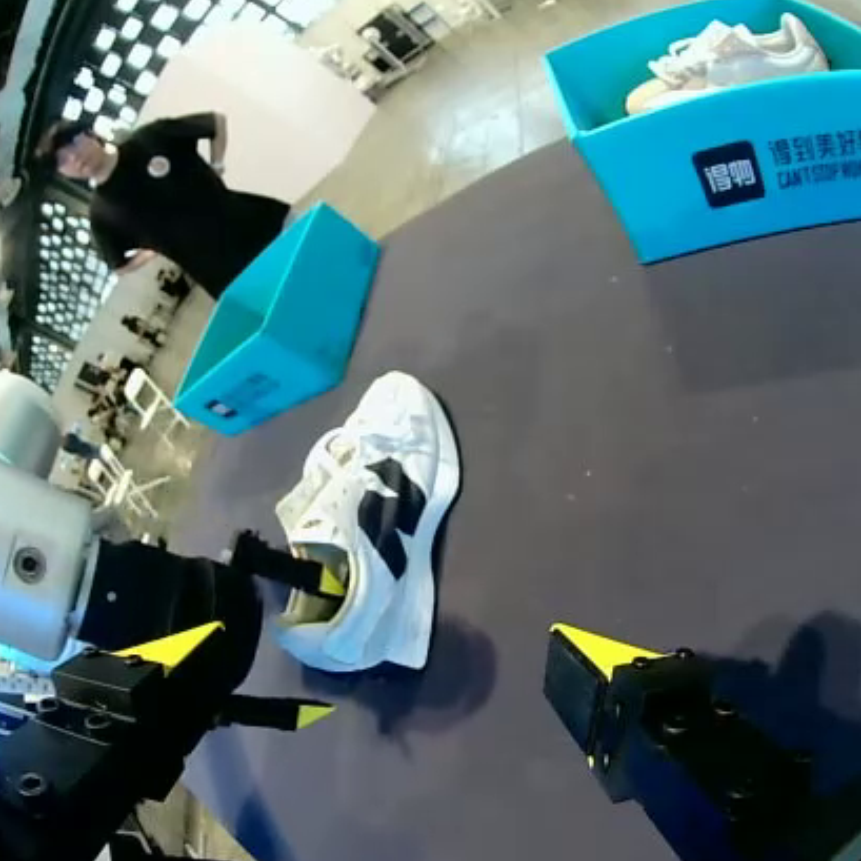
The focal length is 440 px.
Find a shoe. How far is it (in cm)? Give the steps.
Pixel: (375, 491)
Opposite edges: (279, 506), (434, 535)
Size in pixels = √((434 - 279)² + (535 - 506)²) = 158 px
Physical size ≈ 13.1 cm
Depth = focal length × physical size / size in pixels = 440 × 13.1 / 158 = 36.5 cm
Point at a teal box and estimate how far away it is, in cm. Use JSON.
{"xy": [278, 342], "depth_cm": 54.0}
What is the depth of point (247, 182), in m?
4.891
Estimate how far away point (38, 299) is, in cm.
569.2
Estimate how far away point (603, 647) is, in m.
0.091
